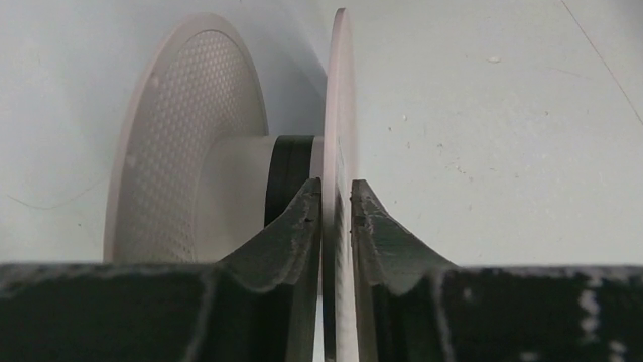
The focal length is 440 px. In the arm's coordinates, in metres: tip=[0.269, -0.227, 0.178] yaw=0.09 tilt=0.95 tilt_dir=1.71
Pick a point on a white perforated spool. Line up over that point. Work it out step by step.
White perforated spool: pixel (183, 154)
Going straight down, the gripper lands at: (355, 179)
Error right in the picture ≈ -0.064 m
Error up in the picture ≈ 0.013 m
Picture right, in the arm's axes = (cos(yaw), sin(yaw)) = (cos(0.09), sin(0.09)) = (0.996, 0.090)
Picture up, in the arm's axes = (-sin(yaw), cos(yaw)) = (-0.090, 0.996)
Move = error right · picture right + error up · picture up = -0.064 · (0.996, 0.090) + 0.013 · (-0.090, 0.996) = (-0.065, 0.007) m
New position = tip + move = (0.269, -0.227) + (-0.065, 0.007) = (0.204, -0.220) m
Distance to move = √((-0.065)² + 0.007²) = 0.065 m
Lined up before moving (within 0.02 m)? 0.065 ≥ 0.02, so no
